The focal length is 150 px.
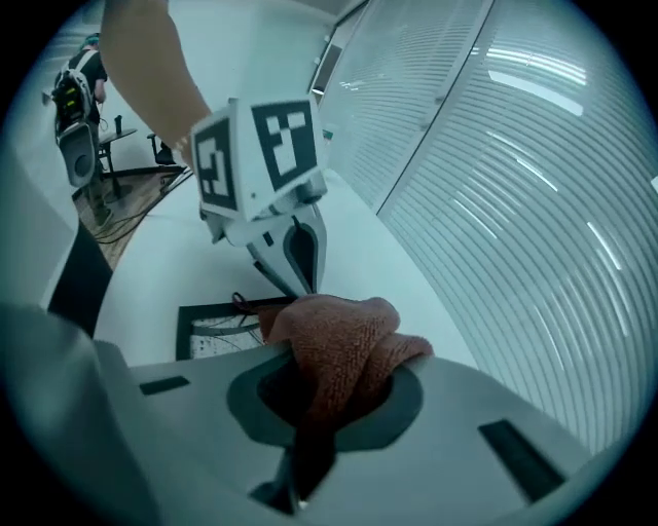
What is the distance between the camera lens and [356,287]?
0.892 feet

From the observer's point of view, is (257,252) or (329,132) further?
(329,132)

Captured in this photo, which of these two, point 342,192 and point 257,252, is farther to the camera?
point 342,192

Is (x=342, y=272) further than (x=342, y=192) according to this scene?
No

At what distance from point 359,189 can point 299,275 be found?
583 mm

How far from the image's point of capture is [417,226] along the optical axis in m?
0.414

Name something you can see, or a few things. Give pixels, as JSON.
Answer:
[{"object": "rust-brown cloth", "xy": [344, 345]}]

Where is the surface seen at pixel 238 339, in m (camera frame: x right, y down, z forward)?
(-0.109, 0.095, 0.157)

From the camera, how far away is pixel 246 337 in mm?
162

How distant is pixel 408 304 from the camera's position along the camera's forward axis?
28.2 cm

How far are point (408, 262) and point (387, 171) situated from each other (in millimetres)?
331

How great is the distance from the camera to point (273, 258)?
13.2cm

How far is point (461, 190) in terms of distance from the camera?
29.3cm

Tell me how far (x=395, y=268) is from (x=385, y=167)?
37.7cm

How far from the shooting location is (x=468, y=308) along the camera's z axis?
11.26 inches

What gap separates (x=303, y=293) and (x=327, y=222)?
25.0 cm

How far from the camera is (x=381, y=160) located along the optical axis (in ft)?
1.630

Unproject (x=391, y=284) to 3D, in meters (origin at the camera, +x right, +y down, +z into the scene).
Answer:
(0.126, 0.050, 0.306)
